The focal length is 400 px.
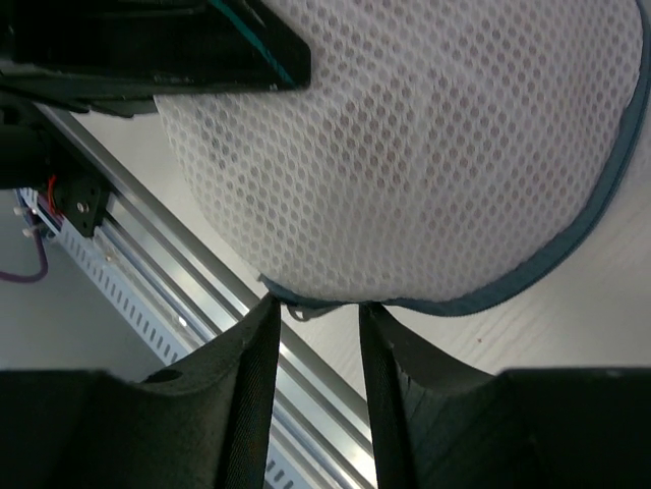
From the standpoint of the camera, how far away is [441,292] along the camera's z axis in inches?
5.26

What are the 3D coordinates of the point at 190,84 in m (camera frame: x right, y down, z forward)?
(-0.037, -0.045, 0.111)

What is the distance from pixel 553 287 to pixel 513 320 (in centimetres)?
2.7

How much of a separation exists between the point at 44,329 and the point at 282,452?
375 millimetres

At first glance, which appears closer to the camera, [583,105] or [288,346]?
[583,105]

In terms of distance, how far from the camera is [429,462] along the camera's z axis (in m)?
0.061

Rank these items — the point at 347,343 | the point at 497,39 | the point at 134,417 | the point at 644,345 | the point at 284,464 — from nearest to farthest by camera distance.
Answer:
the point at 134,417 → the point at 497,39 → the point at 644,345 → the point at 347,343 → the point at 284,464

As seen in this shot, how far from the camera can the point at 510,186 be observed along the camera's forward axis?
0.398ft

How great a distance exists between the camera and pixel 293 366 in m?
0.302

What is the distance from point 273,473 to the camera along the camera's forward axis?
339mm

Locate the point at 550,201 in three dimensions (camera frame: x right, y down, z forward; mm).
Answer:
(71, -14, 124)

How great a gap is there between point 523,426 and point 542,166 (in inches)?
4.14

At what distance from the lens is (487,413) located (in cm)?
4.3

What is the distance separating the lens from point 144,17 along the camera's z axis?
0.365 ft

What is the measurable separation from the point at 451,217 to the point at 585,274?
0.371 ft

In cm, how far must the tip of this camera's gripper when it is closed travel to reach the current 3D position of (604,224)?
14.1

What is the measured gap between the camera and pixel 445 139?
11.7 cm

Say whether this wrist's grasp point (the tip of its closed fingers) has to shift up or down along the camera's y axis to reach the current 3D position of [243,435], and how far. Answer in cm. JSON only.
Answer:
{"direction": "down", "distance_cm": 1.9}

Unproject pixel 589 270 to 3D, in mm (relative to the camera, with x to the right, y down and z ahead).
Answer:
(129, 12, 190)

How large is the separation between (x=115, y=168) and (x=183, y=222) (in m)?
0.096

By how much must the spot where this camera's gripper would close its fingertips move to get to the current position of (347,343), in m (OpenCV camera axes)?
(0.018, 0.047, 0.124)

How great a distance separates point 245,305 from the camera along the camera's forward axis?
1.034 ft

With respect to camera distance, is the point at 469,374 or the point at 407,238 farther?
the point at 407,238

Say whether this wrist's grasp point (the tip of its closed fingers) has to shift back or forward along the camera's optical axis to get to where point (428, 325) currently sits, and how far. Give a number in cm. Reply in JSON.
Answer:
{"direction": "forward", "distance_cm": 9.1}

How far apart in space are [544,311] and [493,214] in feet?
0.363

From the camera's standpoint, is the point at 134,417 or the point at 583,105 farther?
the point at 583,105

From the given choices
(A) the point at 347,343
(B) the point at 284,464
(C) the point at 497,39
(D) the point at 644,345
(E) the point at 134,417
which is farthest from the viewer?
(B) the point at 284,464
